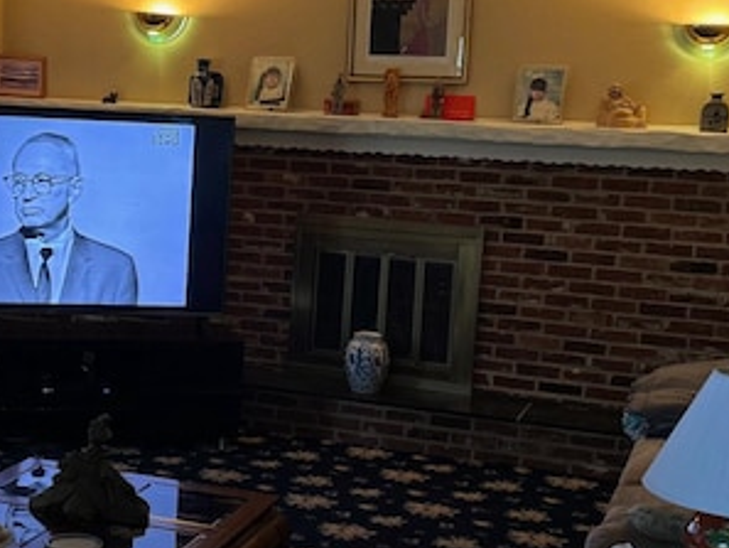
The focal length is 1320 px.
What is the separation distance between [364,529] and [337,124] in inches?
84.0

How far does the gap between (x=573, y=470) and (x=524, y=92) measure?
1718 millimetres

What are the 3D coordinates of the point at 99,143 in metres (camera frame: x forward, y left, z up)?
(5.63, 1.15, 0.56)

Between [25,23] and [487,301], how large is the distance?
285 centimetres

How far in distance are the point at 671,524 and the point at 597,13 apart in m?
3.34

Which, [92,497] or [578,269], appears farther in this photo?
[578,269]

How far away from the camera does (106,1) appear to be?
672 centimetres

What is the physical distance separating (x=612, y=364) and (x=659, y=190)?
2.64ft

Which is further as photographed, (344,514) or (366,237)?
(366,237)

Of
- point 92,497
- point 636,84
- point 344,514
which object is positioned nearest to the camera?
point 92,497

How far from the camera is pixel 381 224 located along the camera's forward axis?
629cm

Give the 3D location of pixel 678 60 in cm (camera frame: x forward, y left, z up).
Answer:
(599, -137, 94)

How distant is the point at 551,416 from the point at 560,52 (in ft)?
5.40

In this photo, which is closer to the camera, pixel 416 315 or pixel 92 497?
pixel 92 497

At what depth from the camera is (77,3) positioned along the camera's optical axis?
6769 mm

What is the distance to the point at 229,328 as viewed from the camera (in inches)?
258

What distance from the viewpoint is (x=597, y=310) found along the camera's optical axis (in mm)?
6058

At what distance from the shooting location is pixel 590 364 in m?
6.10

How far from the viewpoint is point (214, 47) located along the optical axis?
6612 mm

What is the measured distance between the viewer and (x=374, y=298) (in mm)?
6329

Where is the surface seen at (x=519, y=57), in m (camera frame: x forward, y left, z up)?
(6.18, -0.70, 0.99)

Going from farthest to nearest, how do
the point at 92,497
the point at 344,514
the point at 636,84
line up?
the point at 636,84 > the point at 344,514 > the point at 92,497

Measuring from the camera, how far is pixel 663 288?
19.6ft
